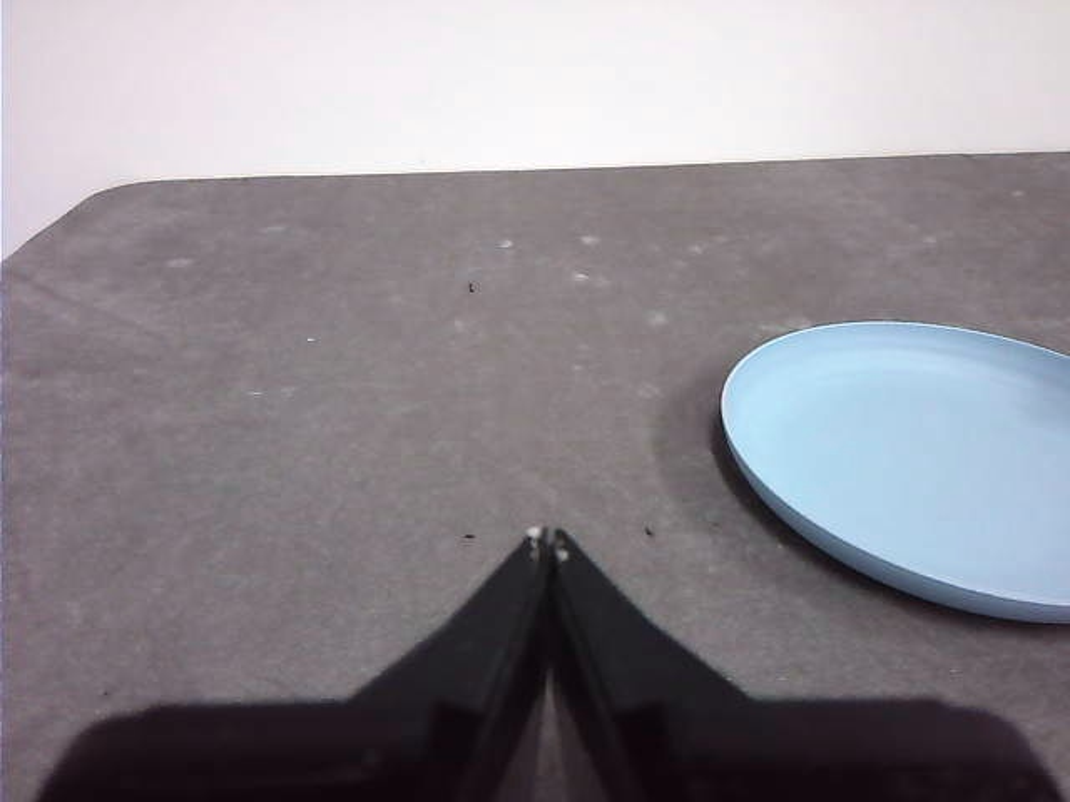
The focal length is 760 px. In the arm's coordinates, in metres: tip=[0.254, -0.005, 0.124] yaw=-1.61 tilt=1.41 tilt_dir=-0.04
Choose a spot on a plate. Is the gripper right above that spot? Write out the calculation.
Plate: at (913, 453)
Spot straight below the gripper: below the image
Error right in the image ≈ 0.168 m
Error up in the image ≈ 0.189 m
Image right, in the arm's axes = (cos(yaw), sin(yaw)) = (cos(-1.61), sin(-1.61)) = (-0.039, -0.999)
Image up, in the arm's axes = (-sin(yaw), cos(yaw)) = (0.999, -0.039)
Move = error right × image right + error up × image up = 0.168 × (-0.039, -0.999) + 0.189 × (0.999, -0.039) = (0.182, -0.175) m
Target = tip + move = (0.254, -0.005) + (0.182, -0.175) = (0.436, -0.180) m
Distance to move = √(0.182² + (-0.175)²) = 0.252 m
Lined up (within 0.02 m)? 0.252 ≥ 0.02, so no
